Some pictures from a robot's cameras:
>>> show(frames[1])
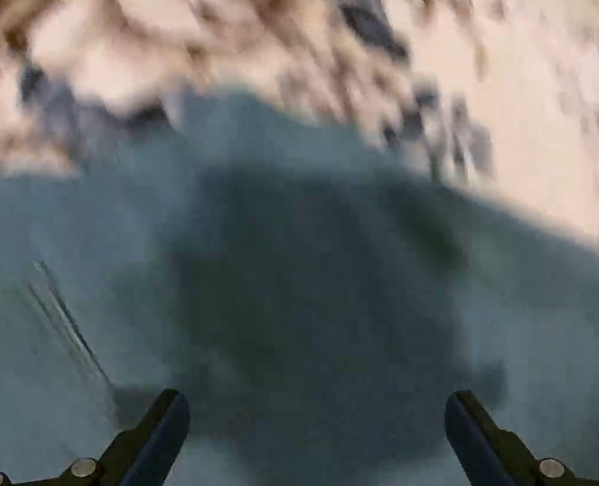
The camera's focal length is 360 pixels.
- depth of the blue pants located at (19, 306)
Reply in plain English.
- Along the camera's viewing axis, the blue pants located at (19, 306) are 0.150 metres out.
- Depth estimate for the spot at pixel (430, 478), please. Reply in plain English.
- The spot at pixel (430, 478) has a depth from the camera of 0.164 metres.
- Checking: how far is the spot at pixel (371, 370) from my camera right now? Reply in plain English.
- The depth at the spot at pixel (371, 370) is 0.170 metres.
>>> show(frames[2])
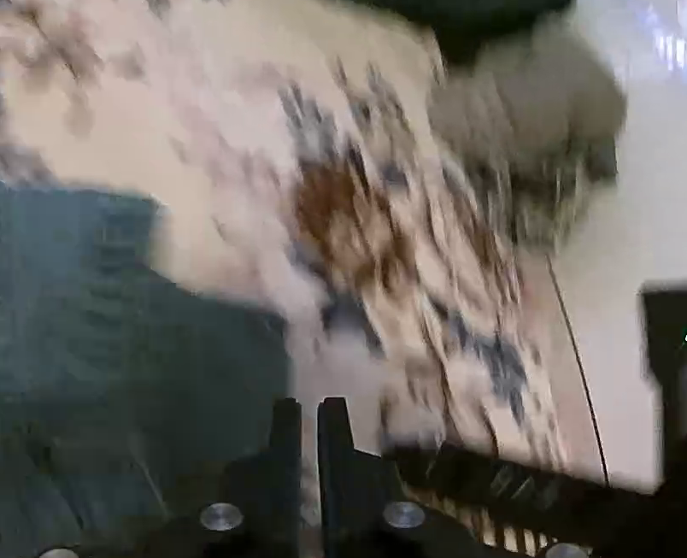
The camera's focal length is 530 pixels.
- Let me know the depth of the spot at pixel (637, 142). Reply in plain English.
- The range from the camera to the spot at pixel (637, 142) is 0.634 metres.
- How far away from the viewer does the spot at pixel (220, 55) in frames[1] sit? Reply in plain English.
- The spot at pixel (220, 55) in frames[1] lies at roughly 0.175 metres from the camera.
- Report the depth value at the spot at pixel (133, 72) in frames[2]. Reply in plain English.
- Looking through the camera, the spot at pixel (133, 72) in frames[2] is about 0.352 metres away.
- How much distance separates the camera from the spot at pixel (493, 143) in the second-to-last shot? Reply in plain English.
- Seen from the camera, the spot at pixel (493, 143) in the second-to-last shot lies at a depth of 0.189 metres.
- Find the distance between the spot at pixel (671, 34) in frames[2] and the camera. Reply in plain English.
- From the look of it, the spot at pixel (671, 34) in frames[2] is 0.619 metres from the camera.
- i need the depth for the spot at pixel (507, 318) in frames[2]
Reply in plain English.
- The z-distance from the camera to the spot at pixel (507, 318) in frames[2] is 0.552 metres.
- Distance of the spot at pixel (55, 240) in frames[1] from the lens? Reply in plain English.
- The depth of the spot at pixel (55, 240) in frames[1] is 0.158 metres.
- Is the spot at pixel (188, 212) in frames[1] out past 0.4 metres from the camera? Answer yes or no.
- No.
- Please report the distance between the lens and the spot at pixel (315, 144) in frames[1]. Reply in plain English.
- The distance between the camera and the spot at pixel (315, 144) in frames[1] comes out to 0.182 metres.
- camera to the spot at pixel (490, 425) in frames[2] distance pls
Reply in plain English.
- The distance between the camera and the spot at pixel (490, 425) in frames[2] comes out to 0.451 metres.
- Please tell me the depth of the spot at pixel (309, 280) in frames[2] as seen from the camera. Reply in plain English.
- The spot at pixel (309, 280) in frames[2] appears at a camera distance of 0.382 metres.
